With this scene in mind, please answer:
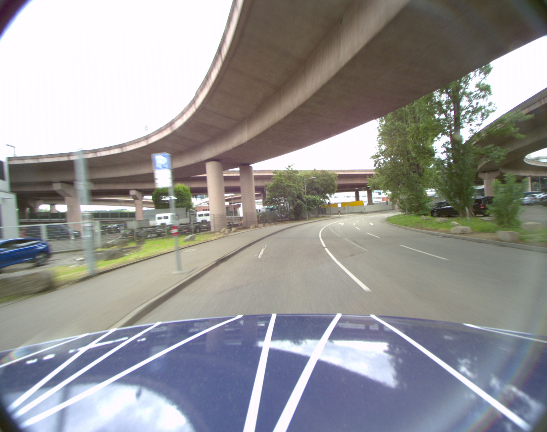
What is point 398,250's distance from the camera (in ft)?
27.3

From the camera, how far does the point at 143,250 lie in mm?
13257

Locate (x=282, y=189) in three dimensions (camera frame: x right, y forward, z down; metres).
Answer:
(1.56, 35.78, -5.36)

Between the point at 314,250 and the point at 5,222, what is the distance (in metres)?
38.1

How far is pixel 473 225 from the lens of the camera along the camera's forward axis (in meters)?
13.0

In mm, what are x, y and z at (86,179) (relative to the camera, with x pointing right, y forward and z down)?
(-34167, 34920, -6979)

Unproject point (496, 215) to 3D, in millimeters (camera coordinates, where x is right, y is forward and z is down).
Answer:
(12923, 11192, -167)

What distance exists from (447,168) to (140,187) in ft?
218

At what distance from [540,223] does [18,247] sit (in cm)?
2901

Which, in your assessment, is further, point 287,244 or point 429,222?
point 429,222

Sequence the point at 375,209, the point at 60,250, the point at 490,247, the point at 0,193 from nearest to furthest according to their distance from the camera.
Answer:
the point at 490,247
the point at 60,250
the point at 0,193
the point at 375,209

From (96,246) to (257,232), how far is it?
15.3 m

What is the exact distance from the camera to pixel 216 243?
38.5 ft

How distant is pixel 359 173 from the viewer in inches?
2460

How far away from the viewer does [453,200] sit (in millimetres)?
15971

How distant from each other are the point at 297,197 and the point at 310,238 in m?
25.5

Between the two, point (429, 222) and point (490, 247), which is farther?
point (429, 222)

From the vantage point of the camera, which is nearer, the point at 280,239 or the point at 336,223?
the point at 280,239

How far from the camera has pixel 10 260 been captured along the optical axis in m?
8.71

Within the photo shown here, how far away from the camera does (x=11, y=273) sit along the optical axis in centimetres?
806

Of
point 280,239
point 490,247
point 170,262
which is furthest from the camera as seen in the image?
point 280,239

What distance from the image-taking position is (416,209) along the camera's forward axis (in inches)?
922

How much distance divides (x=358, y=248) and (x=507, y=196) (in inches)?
381
